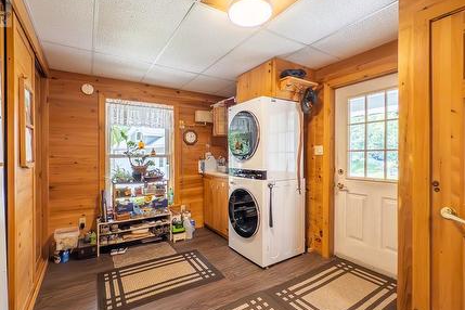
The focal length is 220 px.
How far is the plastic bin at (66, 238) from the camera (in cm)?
261.5
